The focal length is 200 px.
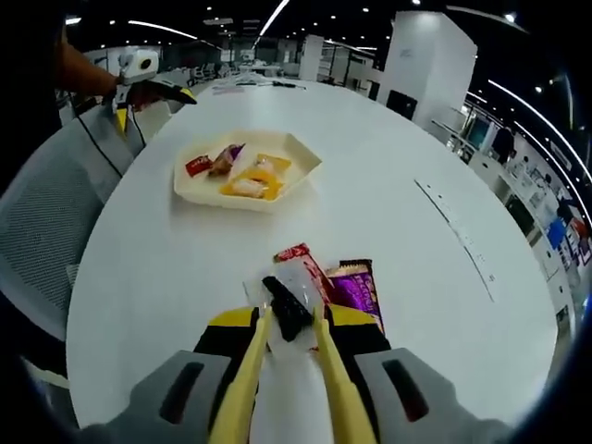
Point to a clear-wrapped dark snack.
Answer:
(285, 304)

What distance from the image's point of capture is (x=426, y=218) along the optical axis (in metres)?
0.269

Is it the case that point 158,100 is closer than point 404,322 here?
No

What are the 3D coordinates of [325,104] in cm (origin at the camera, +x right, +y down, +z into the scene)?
(13.3, -49.0, 70.0)

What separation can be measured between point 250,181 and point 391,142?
18.87 inches

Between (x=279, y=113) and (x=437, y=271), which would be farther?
(x=279, y=113)

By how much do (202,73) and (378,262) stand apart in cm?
738.0

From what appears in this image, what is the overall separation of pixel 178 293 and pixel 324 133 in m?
0.444

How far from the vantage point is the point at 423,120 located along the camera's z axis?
2023 millimetres

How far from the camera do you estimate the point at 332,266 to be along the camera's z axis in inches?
7.46

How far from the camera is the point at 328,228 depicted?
22.4cm

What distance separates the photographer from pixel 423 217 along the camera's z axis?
269 millimetres

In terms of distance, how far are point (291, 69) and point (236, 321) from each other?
6.856 metres

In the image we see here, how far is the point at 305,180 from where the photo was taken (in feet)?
0.930

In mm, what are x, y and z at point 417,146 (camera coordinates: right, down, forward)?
(438, -269, 549)

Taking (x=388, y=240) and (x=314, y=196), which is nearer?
(x=388, y=240)

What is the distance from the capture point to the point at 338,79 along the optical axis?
5.216m

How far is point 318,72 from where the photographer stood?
17.091 feet
